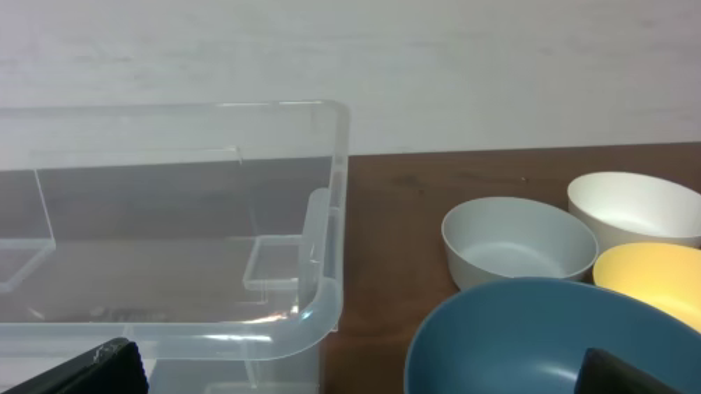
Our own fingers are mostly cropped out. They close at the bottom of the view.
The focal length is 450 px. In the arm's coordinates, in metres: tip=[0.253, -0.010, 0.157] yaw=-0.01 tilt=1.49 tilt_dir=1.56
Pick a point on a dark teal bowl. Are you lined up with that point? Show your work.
Dark teal bowl: pixel (504, 338)
Spot straight below the gripper: below the picture
Error right in the picture ≈ 0.086 m
Error up in the picture ≈ 0.148 m
Picture right, in the arm's axes = (cos(yaw), sin(yaw)) = (cos(-0.01), sin(-0.01)) = (1.000, -0.010)
Picture up, in the arm's axes = (-sin(yaw), cos(yaw)) = (0.010, 1.000)
Move = error right × picture right + error up × picture up = 0.086 × (1.000, -0.010) + 0.148 × (0.010, 1.000) = (0.087, 0.147) m
Goal = tip + move = (0.253, -0.010) + (0.087, 0.147) = (0.340, 0.137) m
Distance to move = √(0.087² + 0.147²) = 0.171 m
Lined up (within 0.02 m)? 0.171 ≥ 0.02, so no
